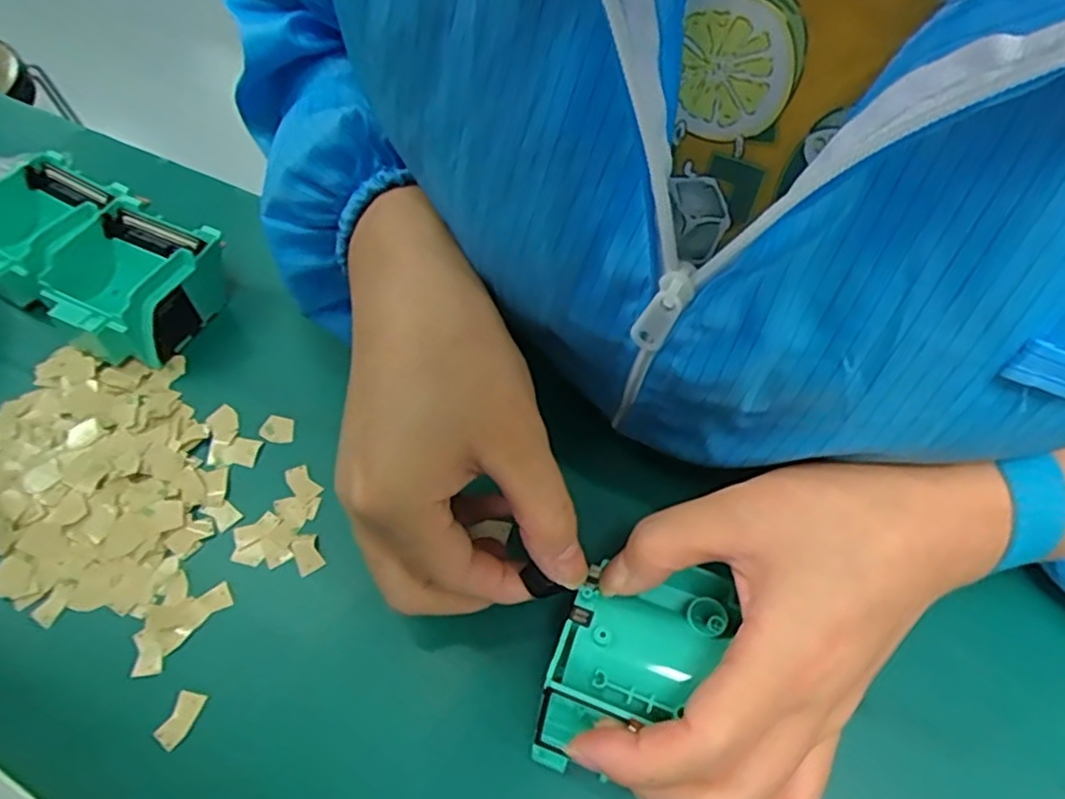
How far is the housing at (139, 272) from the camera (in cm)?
36.0
